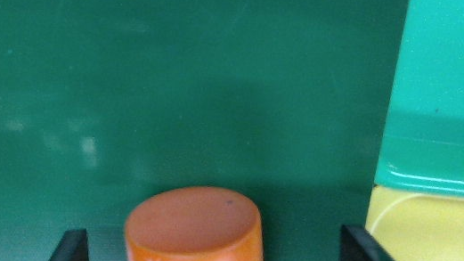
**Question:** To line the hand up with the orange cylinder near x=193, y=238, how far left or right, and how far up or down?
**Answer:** left 0.8 centimetres; up 1.3 centimetres

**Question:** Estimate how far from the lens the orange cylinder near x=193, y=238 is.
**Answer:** 13.2 centimetres

